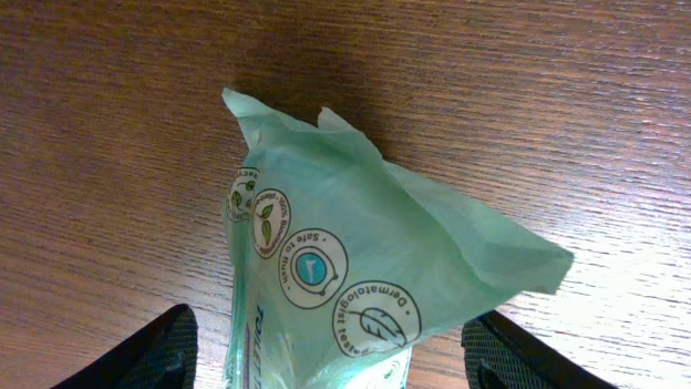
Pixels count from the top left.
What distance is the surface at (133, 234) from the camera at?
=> approx. 12.6 centimeters
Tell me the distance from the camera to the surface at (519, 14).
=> approx. 8.5 centimeters
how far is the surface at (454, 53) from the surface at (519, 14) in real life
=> approx. 1.7 centimeters
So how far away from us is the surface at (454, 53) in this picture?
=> approx. 9.0 centimeters
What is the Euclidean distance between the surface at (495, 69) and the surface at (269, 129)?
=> approx. 5.9 centimeters
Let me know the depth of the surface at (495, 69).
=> approx. 9.1 centimeters
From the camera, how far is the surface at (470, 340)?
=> approx. 9.0 centimeters
